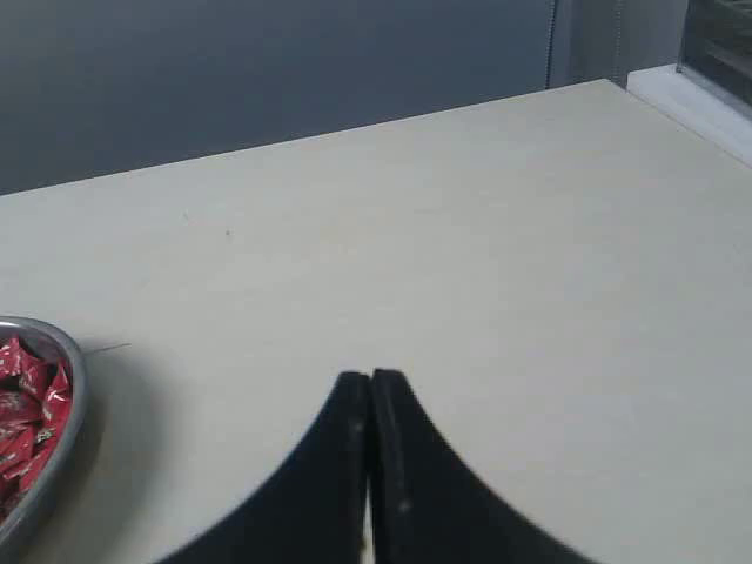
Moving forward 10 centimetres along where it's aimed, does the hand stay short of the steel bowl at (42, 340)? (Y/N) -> Y
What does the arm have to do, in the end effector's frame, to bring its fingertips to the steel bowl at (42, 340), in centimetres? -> 21.2 to the left / 11.1 down / 23.8 forward
